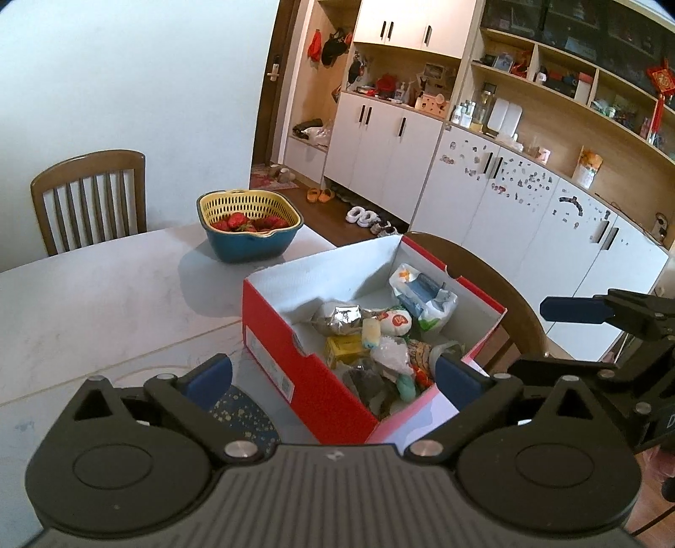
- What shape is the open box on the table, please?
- Rectangular
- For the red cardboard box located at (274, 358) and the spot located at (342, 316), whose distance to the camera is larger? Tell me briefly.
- The spot located at (342, 316) is the farther one.
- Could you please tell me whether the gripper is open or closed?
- It is open.
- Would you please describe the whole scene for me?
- A gripper is held over a pale table in a home, facing an open red and white box filled with assorted wrapped items. A basket with red things in it and a wooden chair are nearby. Behind them are white cabinets, wooden shelves and some shoes on the floor.
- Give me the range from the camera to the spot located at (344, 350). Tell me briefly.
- The spot located at (344, 350) sits about 38.3 centimeters away.
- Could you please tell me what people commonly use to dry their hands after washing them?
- A towel
